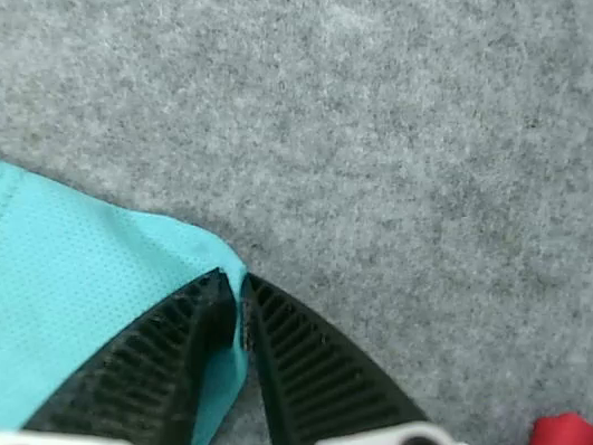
Depth reading at the teal shirt near (39, 293)?
[1] 64 millimeters
[2] 117 millimeters
2
Depth reading at the surface at (574, 174)?
[1] 257 millimeters
[2] 142 millimeters
2
Depth reading at the surface at (242, 122)?
[1] 31 millimeters
[2] 131 millimeters
[3] 271 millimeters
[4] 64 millimeters
2
